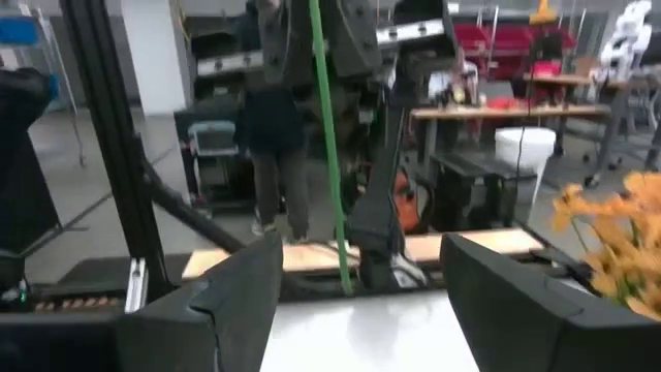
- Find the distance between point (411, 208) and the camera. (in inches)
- Around 83.1 in.
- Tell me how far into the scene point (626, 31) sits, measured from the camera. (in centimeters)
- Its depth is about 270.2 cm.
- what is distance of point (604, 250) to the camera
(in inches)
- Roughly 10.4 in from the viewpoint.
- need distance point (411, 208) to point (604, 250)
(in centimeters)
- roughly 187.0 cm
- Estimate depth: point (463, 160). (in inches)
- 91.7 in from the camera.
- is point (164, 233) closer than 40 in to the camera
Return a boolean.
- False
